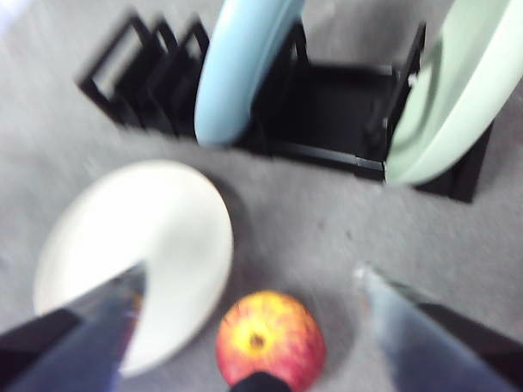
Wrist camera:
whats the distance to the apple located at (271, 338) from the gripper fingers My estimate: 12.5 centimeters.
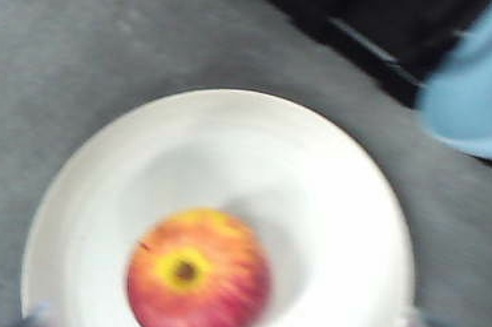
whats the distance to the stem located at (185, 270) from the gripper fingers My estimate: 13.5 centimeters.
